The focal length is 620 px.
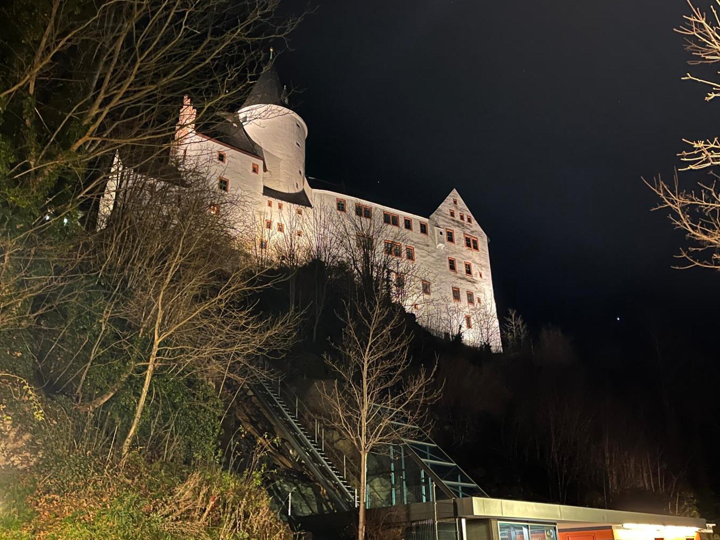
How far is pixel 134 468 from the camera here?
436 inches

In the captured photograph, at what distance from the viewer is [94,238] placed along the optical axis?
1388cm

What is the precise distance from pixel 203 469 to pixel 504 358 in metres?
32.7

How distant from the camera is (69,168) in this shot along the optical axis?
10.3 meters

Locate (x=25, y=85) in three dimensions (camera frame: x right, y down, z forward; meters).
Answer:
(-5.32, -2.93, 9.89)

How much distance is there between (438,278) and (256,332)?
38.3 meters

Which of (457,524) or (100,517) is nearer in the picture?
(100,517)

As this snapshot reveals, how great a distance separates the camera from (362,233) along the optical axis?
3813 cm

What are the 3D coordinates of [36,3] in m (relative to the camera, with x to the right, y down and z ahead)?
(-4.68, -3.86, 9.02)

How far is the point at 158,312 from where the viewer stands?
12658 millimetres

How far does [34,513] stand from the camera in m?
9.06

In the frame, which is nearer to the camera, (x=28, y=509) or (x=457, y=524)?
(x=28, y=509)

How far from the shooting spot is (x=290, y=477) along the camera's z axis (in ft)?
53.8

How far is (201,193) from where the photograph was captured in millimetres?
16089

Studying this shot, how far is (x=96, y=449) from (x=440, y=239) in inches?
1826

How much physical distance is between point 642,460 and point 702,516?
5545 millimetres

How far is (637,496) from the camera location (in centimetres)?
3326

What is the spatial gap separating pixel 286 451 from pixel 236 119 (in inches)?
378

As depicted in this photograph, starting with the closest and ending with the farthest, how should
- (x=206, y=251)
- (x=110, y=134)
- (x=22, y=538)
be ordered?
(x=22, y=538)
(x=110, y=134)
(x=206, y=251)

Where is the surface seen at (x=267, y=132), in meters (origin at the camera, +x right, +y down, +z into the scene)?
(-7.87, -11.81, 53.04)

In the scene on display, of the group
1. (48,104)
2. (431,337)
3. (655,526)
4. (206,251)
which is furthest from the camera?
(431,337)

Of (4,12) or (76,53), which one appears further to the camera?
(76,53)

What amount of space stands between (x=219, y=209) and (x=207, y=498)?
779 centimetres
